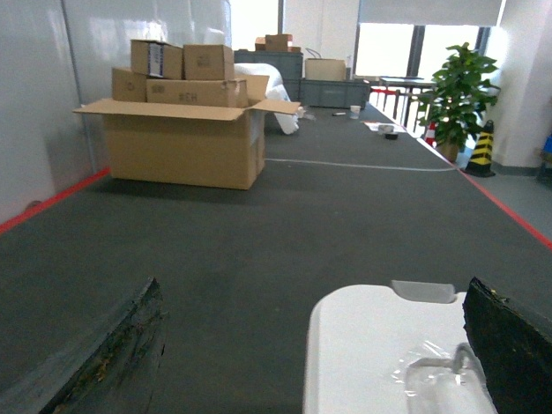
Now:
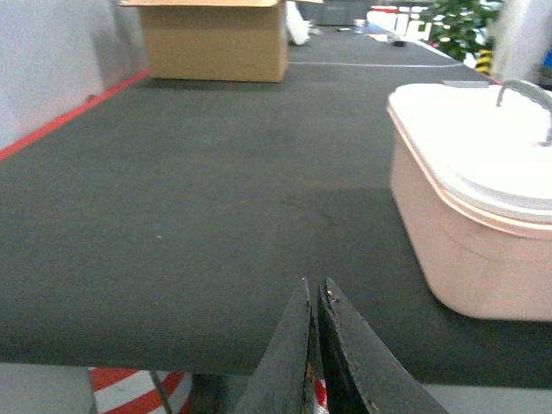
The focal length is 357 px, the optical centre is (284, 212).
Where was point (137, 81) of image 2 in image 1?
[95, 181]
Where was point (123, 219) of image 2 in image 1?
out of view
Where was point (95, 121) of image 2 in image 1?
[12, 247]
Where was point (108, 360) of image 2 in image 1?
out of view
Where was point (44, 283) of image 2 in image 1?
out of view
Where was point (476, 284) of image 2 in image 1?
out of view
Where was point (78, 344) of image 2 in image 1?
out of view
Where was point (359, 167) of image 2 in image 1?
[296, 357]
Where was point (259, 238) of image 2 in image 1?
out of view
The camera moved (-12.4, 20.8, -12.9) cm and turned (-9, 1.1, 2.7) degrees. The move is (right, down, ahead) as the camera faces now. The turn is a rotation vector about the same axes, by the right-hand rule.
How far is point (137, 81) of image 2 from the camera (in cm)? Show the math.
In image 1: (95, 181)
Lens distortion: small
Without the rotation = (95, 181) rotated by (9, -1.1, -2.7) degrees = (79, 132)
Disparity in x = 79 - 137 = -58 px
Pixels from centre = 79 - 284 = -205 px
Depth = (focal length × move right - pixels from centre × move ahead) / disparity = (357 × (-12.4) - (-205) × (-12.9)) / (-58) = (-4426.8 - 2644.5) / (-58) = -7071.3 / (-58) = 121.9 cm
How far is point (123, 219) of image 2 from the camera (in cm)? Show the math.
In image 1: out of view, so can't triangulate
Depth ≈ 51.8 cm
